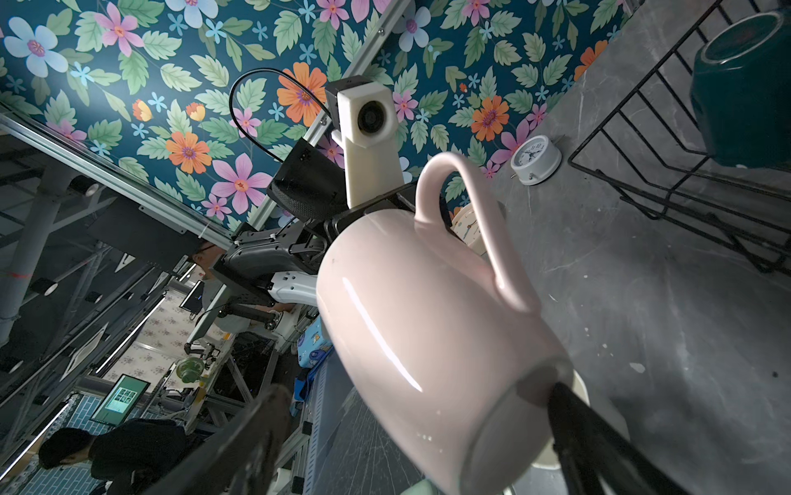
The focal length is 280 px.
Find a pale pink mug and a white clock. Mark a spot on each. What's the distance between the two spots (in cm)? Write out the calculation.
Pale pink mug: pixel (441, 334), depth ≈ 9.0 cm
White clock: pixel (537, 159), depth ≈ 51.5 cm
Difference in the image plane ≈ 27.6 cm
Depth difference = 51.5 - 9.0 = 42.5 cm
Straight-line distance = √(difference in the image plane² + depth difference²) = √(27.6² + 42.5²) = 50.7 cm
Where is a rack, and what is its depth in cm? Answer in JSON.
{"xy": [726, 203], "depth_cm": 30.1}
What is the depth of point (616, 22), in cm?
65.7
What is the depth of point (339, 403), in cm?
69.4
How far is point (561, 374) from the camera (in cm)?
9.1
